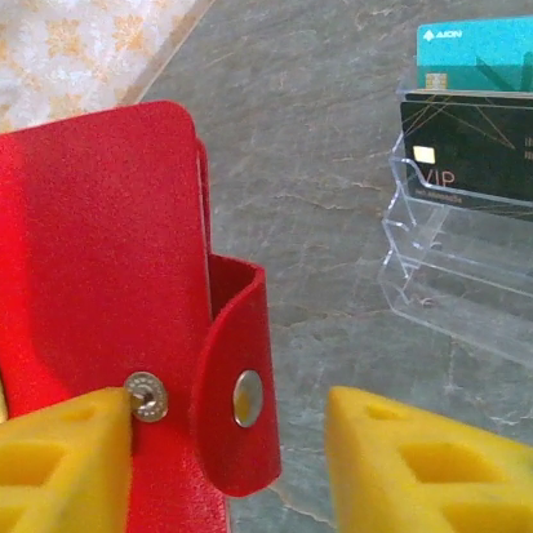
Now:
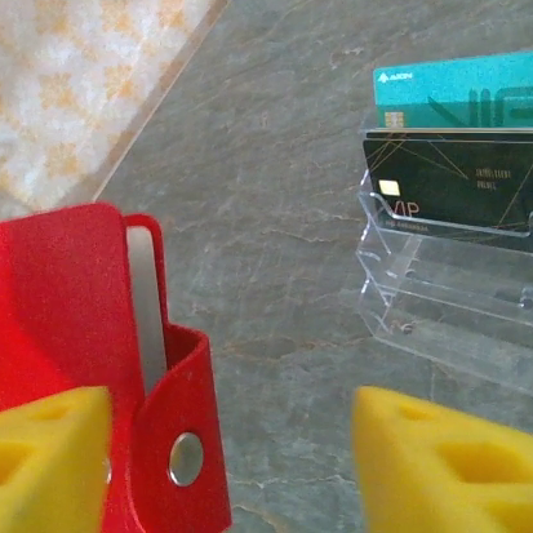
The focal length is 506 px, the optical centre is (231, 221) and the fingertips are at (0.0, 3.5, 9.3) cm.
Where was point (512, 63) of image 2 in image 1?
out of view
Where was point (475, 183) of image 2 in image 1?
[522, 154]
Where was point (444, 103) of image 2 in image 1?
[494, 66]
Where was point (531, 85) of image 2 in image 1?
out of view
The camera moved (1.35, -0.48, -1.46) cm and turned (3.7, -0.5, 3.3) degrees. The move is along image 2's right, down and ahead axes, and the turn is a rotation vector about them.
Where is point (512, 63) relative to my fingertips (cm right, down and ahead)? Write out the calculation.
Match in image 1: out of view, so can't triangulate
Depth by eye ≈ 21.2 cm
Right of the camera ≈ 11.9 cm
Down from the camera ≈ -6.7 cm
Offset = (right, down, depth) − fingertips = (11.9, -6.7, 21.2) − (0.0, 3.5, 9.3) = (11.9, -10.2, 11.9) cm
Between the fingers? no
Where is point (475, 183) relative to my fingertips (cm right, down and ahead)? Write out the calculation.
Match in image 1: (522, 154)
Lens distortion: small
With the camera's turn undone = (522, 154) rotated by (-3.7, 0.5, -3.3) degrees = (522, 170)
Parallax in x = 522 − 475 = 47 px
Pixels from centre = 522 − 231 = 291 px
Depth = (focal length × move right − pixels from centre × move ahead) ÷ parallax = (506 × 1.35 − 291 × (-1.46)) ÷ 47 = (683.1 − (-424.86)) ÷ 47 = 1107.96 ÷ 47 = 23.6 cm
Right of the camera = (x − centre x) × depth ÷ focal length = (475 − 231) × 23.6 ÷ 506 = 11.4 cm
Down from the camera = (y − centre y) × depth ÷ focal length = (183 − 221) × 23.6 ÷ 506 = -1.8 cm
Offset = (right, down, depth) − fingertips = (11.4, -1.8, 23.6) − (0.0, 3.5, 9.3) = (11.4, -5.3, 14.3) cm
Between the fingers? no
